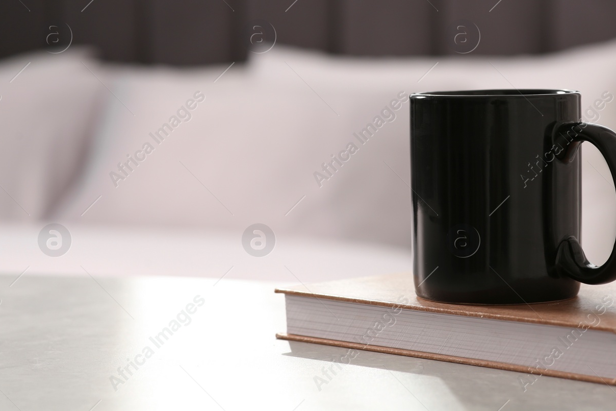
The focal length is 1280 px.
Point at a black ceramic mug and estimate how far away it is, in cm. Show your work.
Location: (510, 197)
Opposite edges: (409, 105), (615, 279)
Apparent size = sqrt((615 - 409)^2 + (279 - 105)^2) = 270 px
Physical size ≈ 12.5 cm
Depth = focal length * physical size / apparent size = 1280 * 12.5 / 270 = 59.3 cm
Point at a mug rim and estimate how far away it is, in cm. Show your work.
Location: (495, 92)
Opposite edges: (409, 96), (579, 92)
Apparent size = sqrt((579 - 409)^2 + (96 - 92)^2) = 170 px
Physical size ≈ 8.3 cm
Depth = focal length * physical size / apparent size = 1280 * 8.3 / 170 = 62.5 cm
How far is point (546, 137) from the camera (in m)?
0.60
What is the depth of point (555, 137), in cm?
59.7
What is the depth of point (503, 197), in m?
0.59
